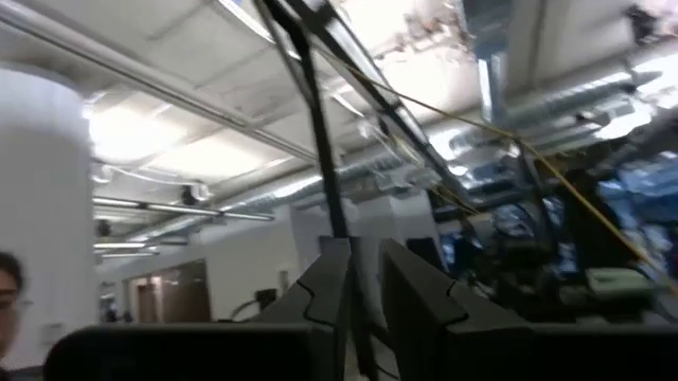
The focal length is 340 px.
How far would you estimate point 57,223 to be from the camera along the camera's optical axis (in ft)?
7.777

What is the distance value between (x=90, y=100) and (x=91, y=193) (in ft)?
2.889

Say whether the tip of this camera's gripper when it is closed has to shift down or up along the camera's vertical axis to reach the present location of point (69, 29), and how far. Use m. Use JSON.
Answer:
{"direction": "up", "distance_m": 1.060}

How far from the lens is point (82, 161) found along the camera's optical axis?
2628mm

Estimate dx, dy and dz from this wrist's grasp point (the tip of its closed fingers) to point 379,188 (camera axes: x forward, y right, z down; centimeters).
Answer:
(567.2, 67.8, -8.2)

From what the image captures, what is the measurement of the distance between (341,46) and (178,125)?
7.989 ft

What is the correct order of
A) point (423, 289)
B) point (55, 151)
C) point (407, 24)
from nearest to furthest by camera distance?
1. point (423, 289)
2. point (55, 151)
3. point (407, 24)

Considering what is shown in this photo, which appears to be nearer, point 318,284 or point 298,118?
point 318,284

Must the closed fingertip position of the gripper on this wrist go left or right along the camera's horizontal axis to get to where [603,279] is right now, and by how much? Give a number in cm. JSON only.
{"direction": "right", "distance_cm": 77.8}

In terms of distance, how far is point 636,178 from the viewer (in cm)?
454.3

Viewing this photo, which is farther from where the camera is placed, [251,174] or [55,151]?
[251,174]

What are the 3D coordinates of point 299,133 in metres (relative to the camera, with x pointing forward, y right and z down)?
(4.253, -0.484, -0.725)

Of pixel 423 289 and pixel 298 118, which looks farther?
pixel 298 118

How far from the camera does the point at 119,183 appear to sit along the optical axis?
436.1cm

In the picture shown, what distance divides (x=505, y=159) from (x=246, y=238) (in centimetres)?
434.9

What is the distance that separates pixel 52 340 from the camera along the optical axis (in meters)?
2.165

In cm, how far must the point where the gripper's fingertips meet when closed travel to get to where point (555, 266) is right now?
62.4

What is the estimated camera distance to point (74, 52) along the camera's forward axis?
2260 millimetres

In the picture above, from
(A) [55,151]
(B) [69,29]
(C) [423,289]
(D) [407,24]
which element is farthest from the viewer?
(D) [407,24]

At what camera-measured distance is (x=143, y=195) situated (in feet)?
15.882

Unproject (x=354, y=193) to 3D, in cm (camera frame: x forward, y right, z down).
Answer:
(578.7, 26.4, 0.7)

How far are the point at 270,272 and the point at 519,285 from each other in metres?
5.311

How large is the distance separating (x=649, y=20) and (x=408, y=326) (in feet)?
14.810

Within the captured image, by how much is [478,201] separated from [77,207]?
5.027 m

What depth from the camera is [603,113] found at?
14.899 feet

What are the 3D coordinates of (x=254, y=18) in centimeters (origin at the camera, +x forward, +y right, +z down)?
(256.5, -62.7, -130.5)

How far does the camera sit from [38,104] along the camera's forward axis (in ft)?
8.095
